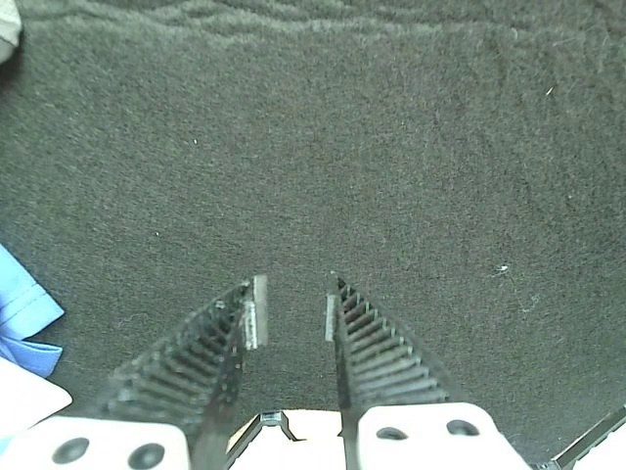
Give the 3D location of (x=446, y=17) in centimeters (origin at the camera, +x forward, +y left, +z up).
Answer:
(16.6, -5.4, 7.9)

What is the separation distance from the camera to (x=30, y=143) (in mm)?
179

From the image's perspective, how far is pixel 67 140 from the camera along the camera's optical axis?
179 millimetres

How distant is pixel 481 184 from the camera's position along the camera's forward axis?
0.194 meters

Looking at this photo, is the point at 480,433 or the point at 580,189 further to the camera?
the point at 580,189

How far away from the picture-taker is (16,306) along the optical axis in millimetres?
199

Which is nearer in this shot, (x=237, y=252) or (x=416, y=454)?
(x=416, y=454)

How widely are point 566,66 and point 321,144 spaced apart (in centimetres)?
10.0

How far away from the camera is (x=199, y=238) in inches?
7.84

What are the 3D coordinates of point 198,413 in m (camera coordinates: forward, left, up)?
(0.082, 0.019, -0.034)

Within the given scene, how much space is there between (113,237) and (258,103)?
0.088 m

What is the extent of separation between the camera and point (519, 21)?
6.57 inches

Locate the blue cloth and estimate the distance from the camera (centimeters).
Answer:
(19,313), 20.0 centimeters

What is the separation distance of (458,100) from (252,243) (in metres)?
0.105

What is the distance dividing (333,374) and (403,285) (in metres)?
0.063

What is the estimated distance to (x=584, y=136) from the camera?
0.604 ft

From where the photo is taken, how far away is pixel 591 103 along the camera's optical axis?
17.8 centimetres
